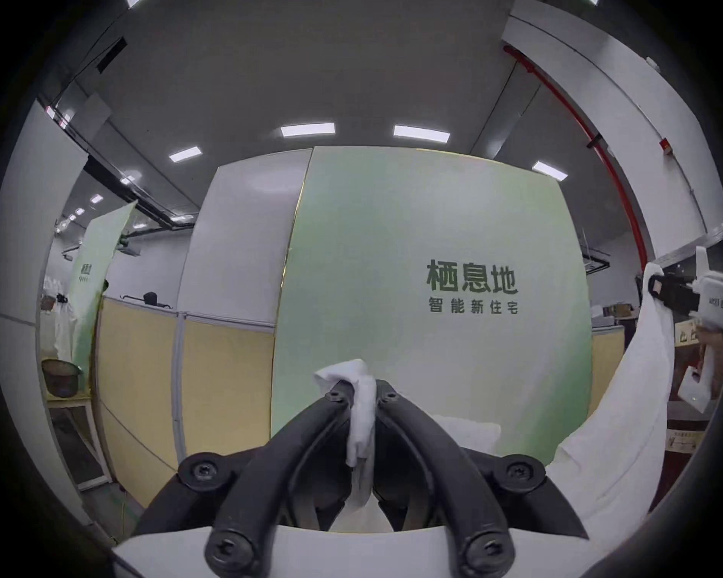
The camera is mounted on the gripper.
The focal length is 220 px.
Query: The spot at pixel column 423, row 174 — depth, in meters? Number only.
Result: 0.686
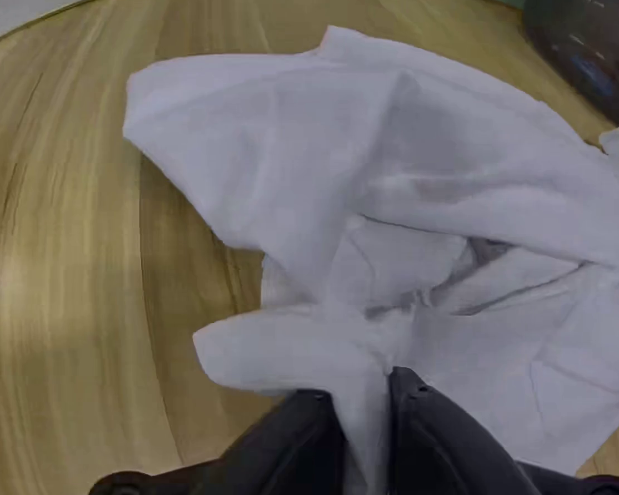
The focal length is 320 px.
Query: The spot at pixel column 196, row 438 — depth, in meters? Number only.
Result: 0.104
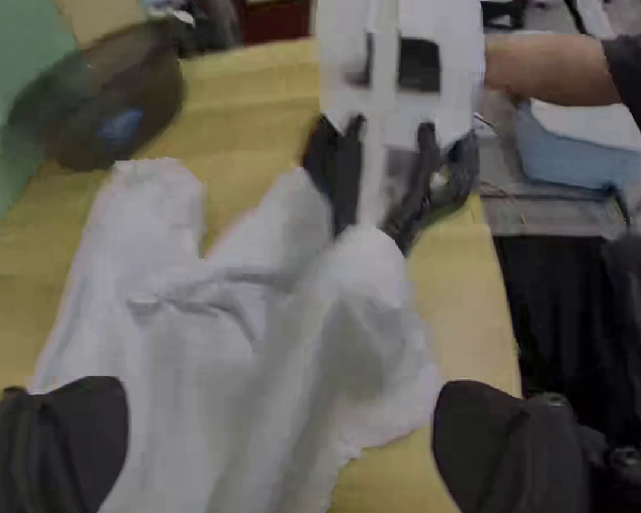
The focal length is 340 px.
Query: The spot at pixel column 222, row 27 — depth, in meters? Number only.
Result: 1.116
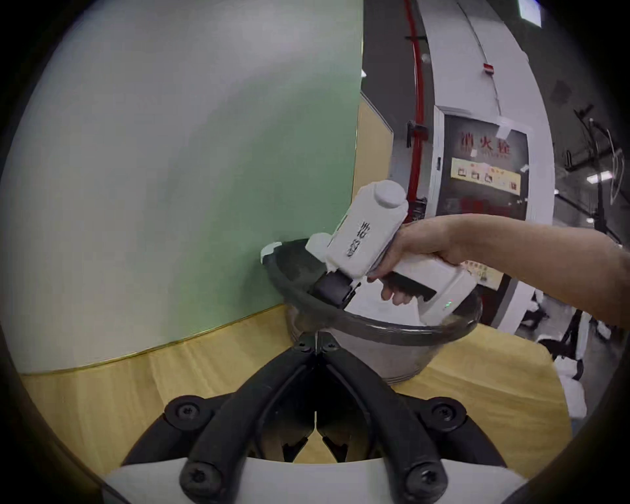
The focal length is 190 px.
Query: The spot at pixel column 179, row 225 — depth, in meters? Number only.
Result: 0.217
